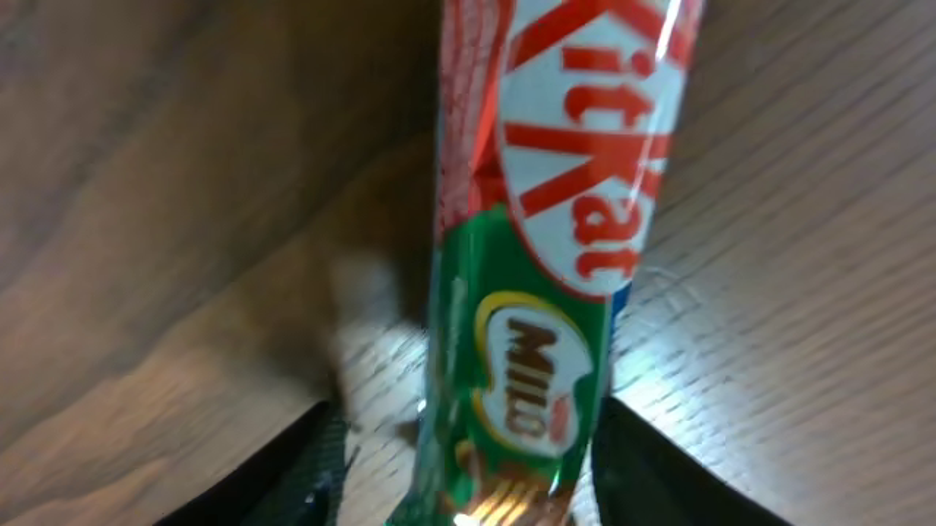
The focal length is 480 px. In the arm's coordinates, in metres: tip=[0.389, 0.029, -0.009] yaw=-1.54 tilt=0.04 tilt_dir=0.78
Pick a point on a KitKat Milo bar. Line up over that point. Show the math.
KitKat Milo bar: at (563, 67)
Spot straight below the gripper: (462, 434)
Offset right in the image ~ 0.010 m
Offset up in the image ~ 0.069 m
Image right, in the arm's axes = (cos(yaw), sin(yaw)) = (cos(-1.54), sin(-1.54)) = (0.031, -1.000)
Image up, in the arm's axes = (-sin(yaw), cos(yaw)) = (1.000, 0.031)
Move = offset right * image right + offset up * image up = 0.010 * (0.031, -1.000) + 0.069 * (1.000, 0.031) = (0.069, -0.008) m
Target = tip + move = (0.389, 0.029) + (0.069, -0.008) = (0.458, 0.021) m
Length of the move = sqrt(0.069**2 + (-0.008)**2) = 0.069 m
Lined up before the move (within 0.02 m)? 0.069 >= 0.02, so no
